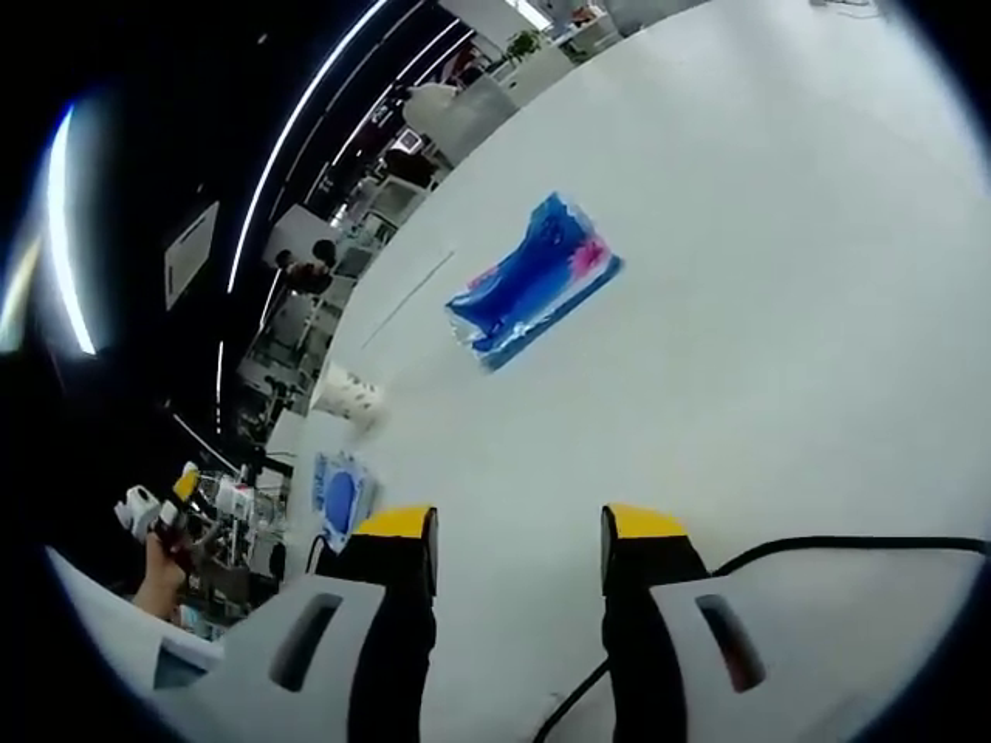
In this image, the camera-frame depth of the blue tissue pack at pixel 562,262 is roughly 23 cm.
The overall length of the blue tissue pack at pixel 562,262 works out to 13 cm.
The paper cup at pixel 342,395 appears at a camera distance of 35 cm.
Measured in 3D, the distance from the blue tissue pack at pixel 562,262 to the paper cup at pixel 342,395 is 29 cm.
